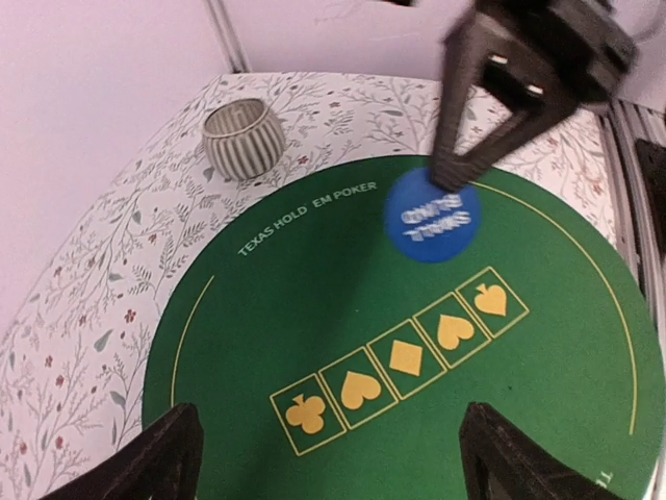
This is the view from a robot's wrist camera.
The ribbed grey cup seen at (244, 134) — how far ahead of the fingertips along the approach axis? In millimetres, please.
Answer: 322 mm ahead.
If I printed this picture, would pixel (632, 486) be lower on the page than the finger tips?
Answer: Yes.
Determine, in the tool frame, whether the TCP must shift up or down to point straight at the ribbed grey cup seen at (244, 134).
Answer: The gripper should go up.
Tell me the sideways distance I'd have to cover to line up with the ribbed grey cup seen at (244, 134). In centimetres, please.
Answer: Roughly 9.6 cm to the left.
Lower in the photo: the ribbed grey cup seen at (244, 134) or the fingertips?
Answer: The fingertips are lower in the photo.
